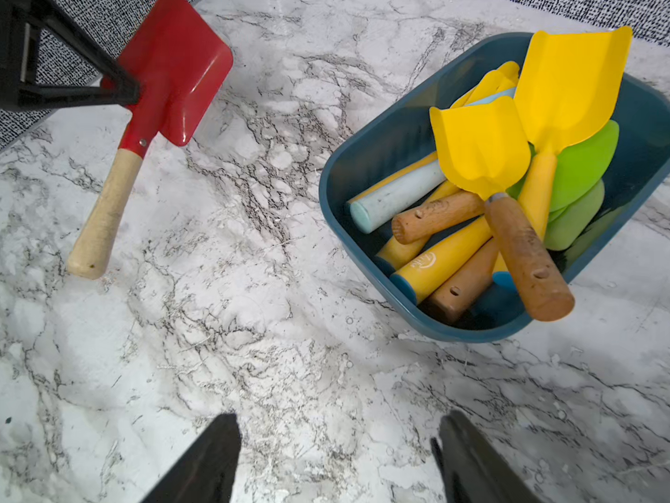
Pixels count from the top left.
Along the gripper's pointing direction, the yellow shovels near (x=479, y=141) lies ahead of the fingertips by 202 mm.
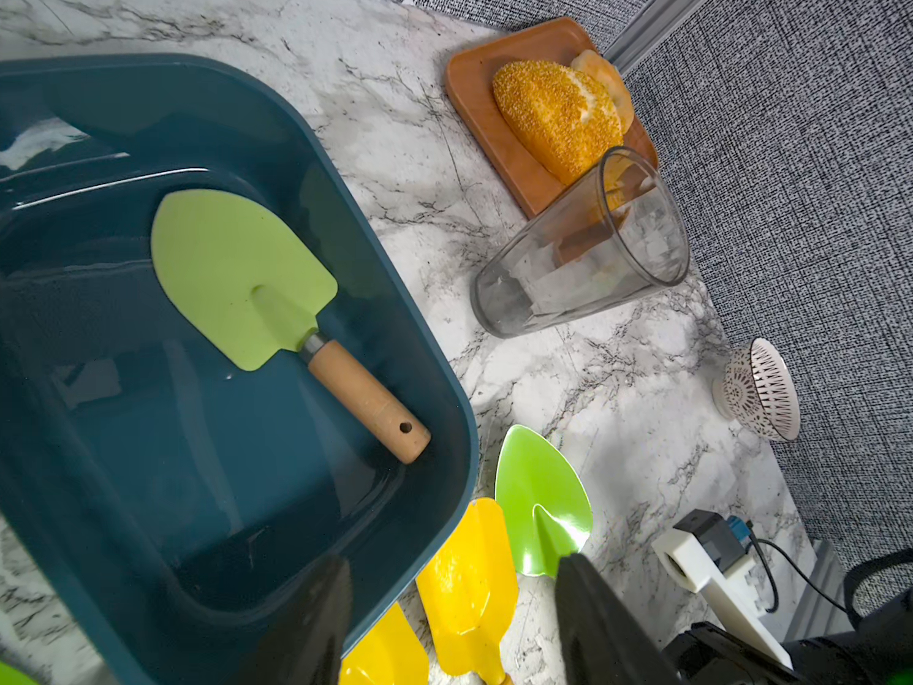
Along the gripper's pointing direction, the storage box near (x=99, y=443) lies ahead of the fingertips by 79 mm.
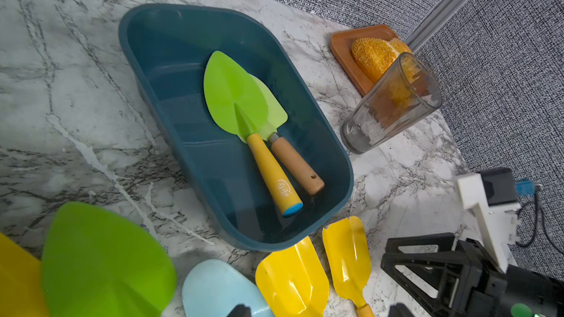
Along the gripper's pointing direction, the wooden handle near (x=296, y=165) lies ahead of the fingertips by 199 mm.
